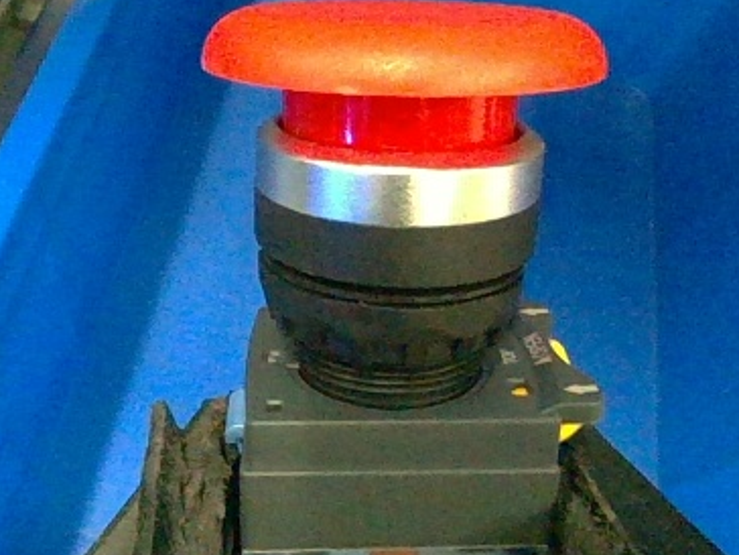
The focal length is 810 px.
<question>Can you tell me which is farther away, the red button at pixel (398, 49) or the point at (650, 149)?
(A) the red button at pixel (398, 49) (B) the point at (650, 149)</question>
<answer>B</answer>
<question>Can you tell me which is farther away, the point at (668, 413) or the point at (295, 263)?
(A) the point at (295, 263) (B) the point at (668, 413)</question>
<answer>B</answer>
<question>Report the depth value at the point at (498, 228).
(A) 8 cm (B) 16 cm</question>
<answer>A</answer>
<question>What distance separates the point at (445, 448) from the camera?
(A) 4 cm (B) 8 cm</question>
<answer>B</answer>
<question>How much distance separates the camera from the point at (277, 279)?
(A) 4 cm (B) 38 cm (C) 18 cm (D) 8 cm</question>
<answer>D</answer>
<question>From where this photo was taken, how far away is the point at (405, 23)?
(A) 4 cm (B) 7 cm</question>
<answer>B</answer>
<question>How far from the point at (277, 279) is the red button at pixel (398, 49)?
(A) 3 cm (B) 4 cm (C) 7 cm</question>
<answer>A</answer>
